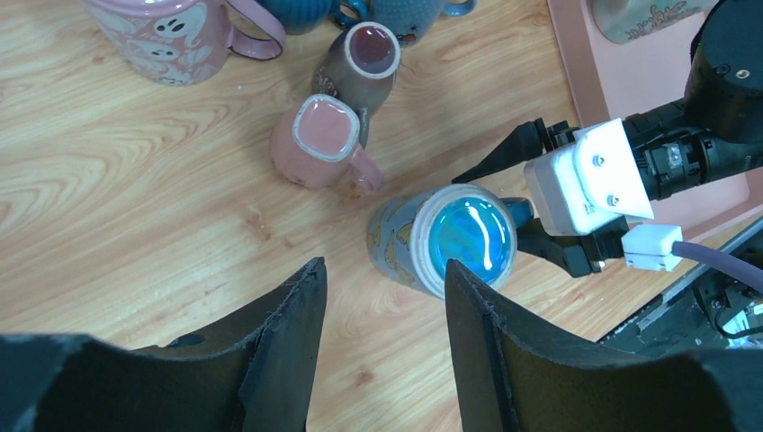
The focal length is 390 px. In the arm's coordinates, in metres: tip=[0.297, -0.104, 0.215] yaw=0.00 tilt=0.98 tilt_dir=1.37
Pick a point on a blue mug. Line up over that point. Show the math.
Blue mug: pixel (306, 20)
Where the gripper would land: (318, 251)
Offset right in the image ≈ -0.020 m
Offset up in the image ≈ 0.188 m
Image right, in the arm's axes = (cos(yaw), sin(yaw)) = (cos(0.00), sin(0.00)) = (1.000, 0.000)
Image up, in the arm's axes = (-sin(yaw), cos(yaw)) = (0.000, 1.000)
Move = offset right * image right + offset up * image up = -0.020 * (1.000, 0.000) + 0.188 * (0.000, 1.000) = (-0.020, 0.188) m
New position = tip + move = (0.297, -0.104) + (-0.020, 0.188) = (0.277, 0.084) m
Distance to move = sqrt((-0.020)^2 + 0.188^2) = 0.189 m
Lined up before the move (within 0.02 m)? 0.189 >= 0.02, so no
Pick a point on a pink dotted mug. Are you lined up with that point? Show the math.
Pink dotted mug: pixel (175, 36)
Where the gripper would land: (318, 251)
Offset right in the image ≈ -0.102 m
Offset up in the image ≈ 0.133 m
Image right, in the arm's axes = (cos(yaw), sin(yaw)) = (cos(0.00), sin(0.00)) = (1.000, 0.000)
Image up, in the arm's axes = (-sin(yaw), cos(yaw)) = (0.000, 1.000)
Move = offset right * image right + offset up * image up = -0.102 * (1.000, 0.000) + 0.133 * (0.000, 1.000) = (-0.102, 0.133) m
New position = tip + move = (0.297, -0.104) + (-0.102, 0.133) = (0.195, 0.029) m
Distance to move = sqrt((-0.102)^2 + 0.133^2) = 0.168 m
Lined up (within 0.02 m)? 0.168 >= 0.02, so no
